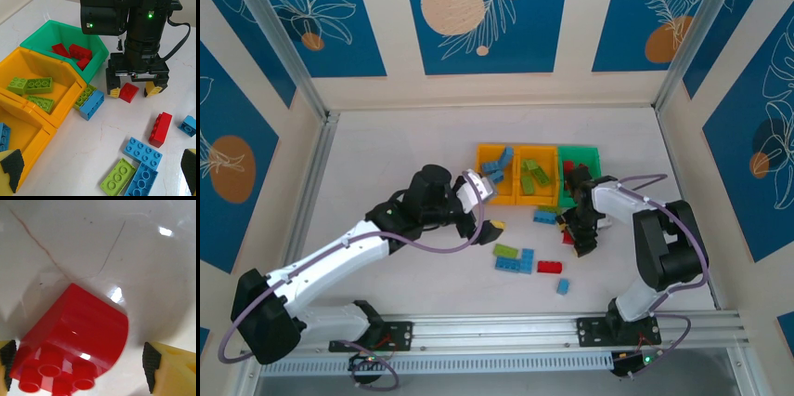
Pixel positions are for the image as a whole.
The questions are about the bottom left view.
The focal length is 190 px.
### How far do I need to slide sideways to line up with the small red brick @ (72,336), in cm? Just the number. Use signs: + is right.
-0.3

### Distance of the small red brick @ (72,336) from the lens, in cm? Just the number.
6.7

